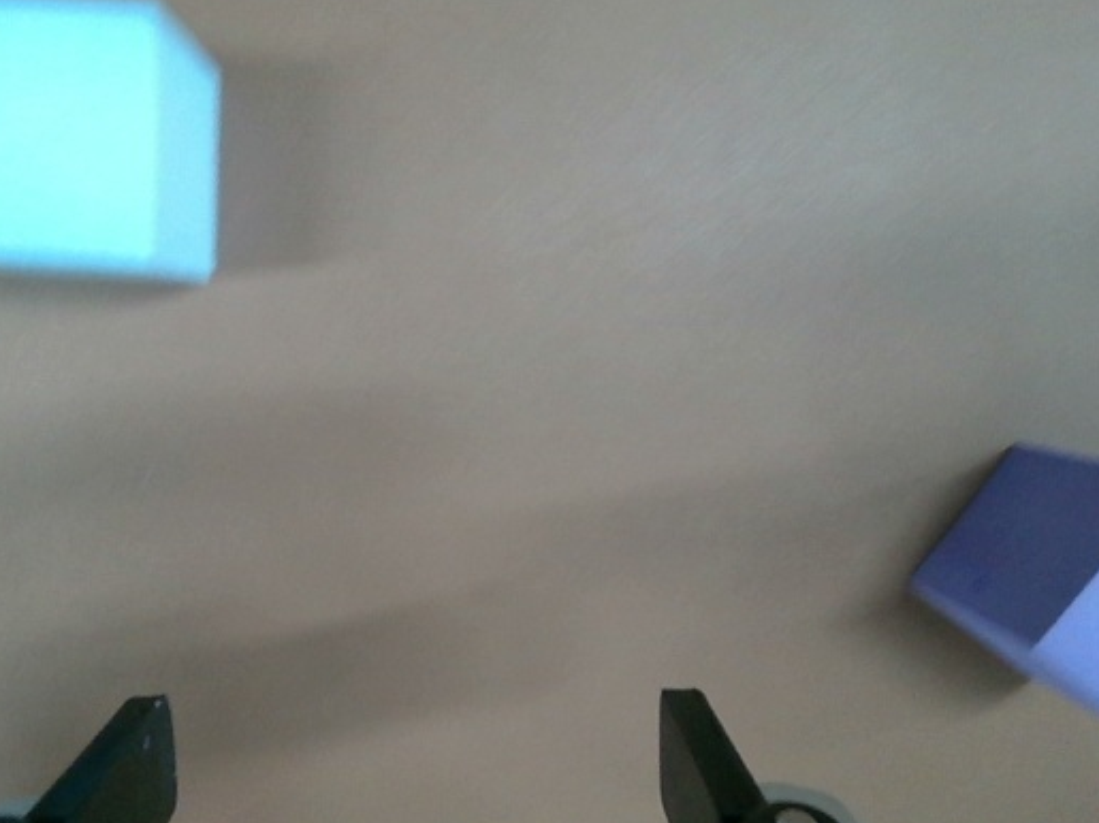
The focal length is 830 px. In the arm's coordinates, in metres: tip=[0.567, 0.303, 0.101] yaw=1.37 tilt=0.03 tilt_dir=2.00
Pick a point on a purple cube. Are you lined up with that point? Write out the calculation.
Purple cube: pixel (1055, 585)
Spot straight below the gripper: (427, 559)
Error right in the picture ≈ 0.174 m
Error up in the picture ≈ 0.004 m
Picture right, in the arm's axes = (cos(yaw), sin(yaw)) = (cos(1.37), sin(1.37)) = (0.199, 0.980)
Picture up, in the arm's axes = (-sin(yaw), cos(yaw)) = (-0.980, 0.199)
Move = error right × picture right + error up × picture up = 0.174 × (0.199, 0.980) + 0.004 × (-0.980, 0.199) = (0.031, 0.171) m
Target = tip + move = (0.567, 0.303) + (0.031, 0.171) = (0.598, 0.474) m
Distance to move = √(0.031² + 0.171²) = 0.174 m
Lined up (within 0.02 m)? 0.174 ≥ 0.02, so no
